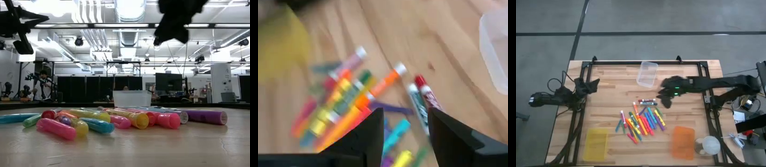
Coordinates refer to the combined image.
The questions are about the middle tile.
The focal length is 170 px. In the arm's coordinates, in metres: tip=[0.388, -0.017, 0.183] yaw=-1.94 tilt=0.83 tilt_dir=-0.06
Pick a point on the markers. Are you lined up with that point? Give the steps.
Markers: at (357, 105)
Going straight down, the gripper lands at: (436, 145)
Offset right in the image ≈ -0.141 m
Offset up in the image ≈ 0.076 m
Image right, in the arm's axes = (cos(yaw), sin(yaw)) = (cos(-1.94), sin(-1.94)) = (-0.361, -0.933)
Image up, in the arm's axes = (-sin(yaw), cos(yaw)) = (0.933, -0.361)
Move = offset right × image right + offset up × image up = -0.141 × (-0.361, -0.933) + 0.076 × (0.933, -0.361) = (0.122, 0.104) m
New position = tip + move = (0.388, -0.017) + (0.122, 0.104) = (0.510, 0.087) m
Distance to move = √(0.122² + 0.104²) = 0.160 m
Lined up (within 0.02 m)? 0.160 ≥ 0.02, so no
